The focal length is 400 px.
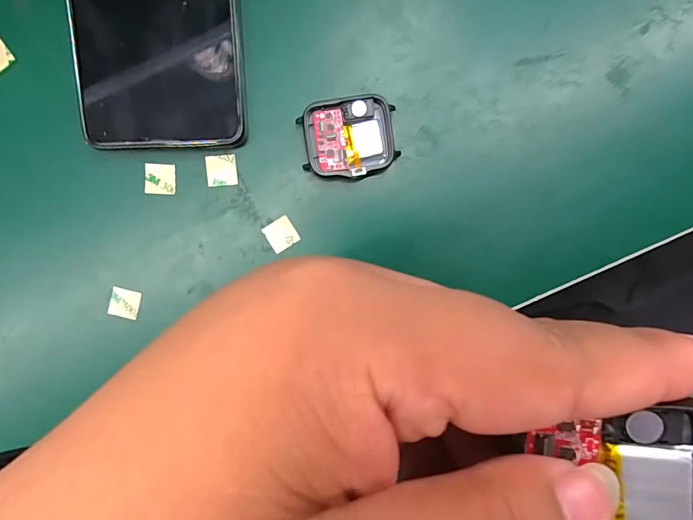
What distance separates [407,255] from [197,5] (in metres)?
0.158

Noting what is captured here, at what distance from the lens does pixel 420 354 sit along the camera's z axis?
6.0 cm

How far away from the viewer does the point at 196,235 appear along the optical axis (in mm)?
213

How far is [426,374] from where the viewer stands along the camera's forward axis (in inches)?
2.37

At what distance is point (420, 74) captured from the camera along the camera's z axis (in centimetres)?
20.9

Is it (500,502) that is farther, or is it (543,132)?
(543,132)

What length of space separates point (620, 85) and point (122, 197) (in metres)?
0.267

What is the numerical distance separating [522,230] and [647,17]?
125mm

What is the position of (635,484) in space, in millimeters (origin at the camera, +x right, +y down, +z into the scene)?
(62, 48, 86)

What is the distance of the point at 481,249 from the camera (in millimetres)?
219

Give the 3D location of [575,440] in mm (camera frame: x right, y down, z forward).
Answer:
(49, 39, 86)

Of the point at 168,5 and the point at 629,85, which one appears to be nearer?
the point at 168,5

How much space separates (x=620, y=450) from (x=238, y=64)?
206 millimetres

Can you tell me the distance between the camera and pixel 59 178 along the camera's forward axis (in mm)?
205

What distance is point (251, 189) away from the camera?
0.692 ft

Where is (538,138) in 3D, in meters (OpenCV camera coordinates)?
(0.102, -0.064, 0.214)

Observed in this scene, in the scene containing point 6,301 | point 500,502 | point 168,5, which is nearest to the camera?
point 500,502

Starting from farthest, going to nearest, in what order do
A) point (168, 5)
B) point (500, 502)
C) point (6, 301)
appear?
point (6, 301), point (168, 5), point (500, 502)

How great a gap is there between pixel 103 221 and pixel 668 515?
24.1 cm

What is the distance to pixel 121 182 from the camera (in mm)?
207

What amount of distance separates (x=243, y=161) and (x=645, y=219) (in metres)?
0.222

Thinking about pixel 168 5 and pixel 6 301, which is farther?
pixel 6 301

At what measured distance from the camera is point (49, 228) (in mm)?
208
